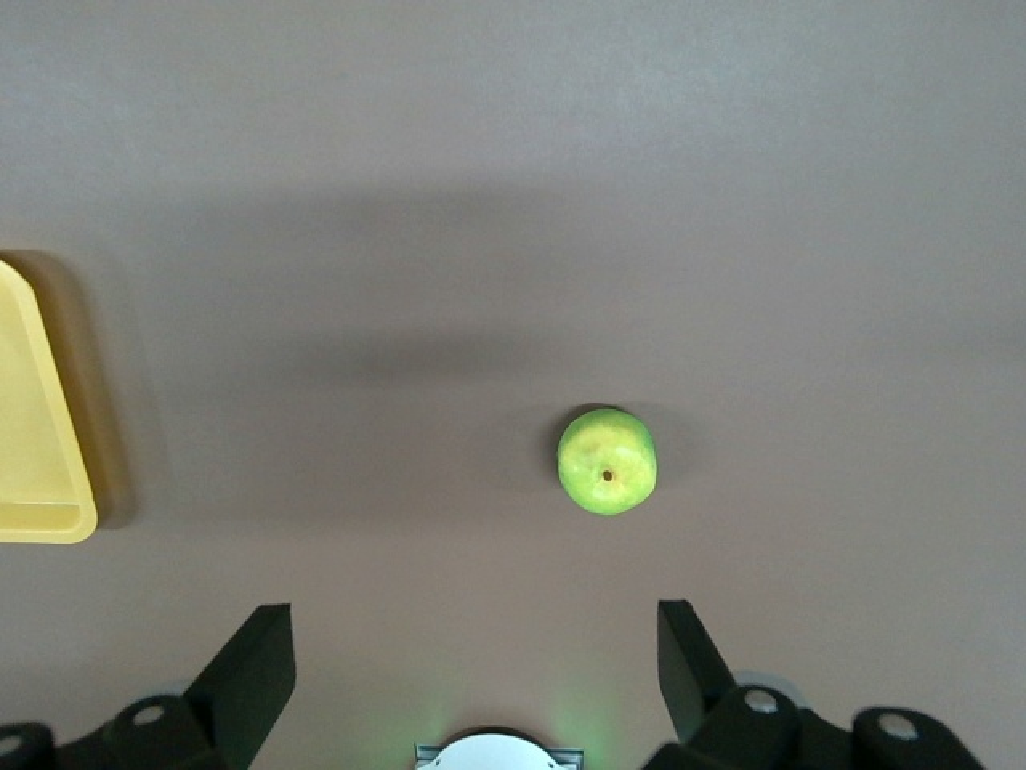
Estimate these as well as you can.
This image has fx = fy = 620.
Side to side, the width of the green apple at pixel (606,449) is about 7.6 cm.
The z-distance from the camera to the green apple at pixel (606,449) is 47.7 cm.
